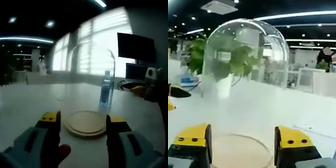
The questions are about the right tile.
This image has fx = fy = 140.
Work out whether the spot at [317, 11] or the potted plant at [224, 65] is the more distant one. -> The spot at [317, 11] sits farther back.
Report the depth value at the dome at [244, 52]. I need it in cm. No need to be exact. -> 19 cm or so.
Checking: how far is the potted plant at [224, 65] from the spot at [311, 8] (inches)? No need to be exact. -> I get 158 in.
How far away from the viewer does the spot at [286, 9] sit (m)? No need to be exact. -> Its depth is about 3.57 m.
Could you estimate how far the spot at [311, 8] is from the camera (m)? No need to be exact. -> I'd estimate 3.22 m.
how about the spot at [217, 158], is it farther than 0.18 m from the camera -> Yes
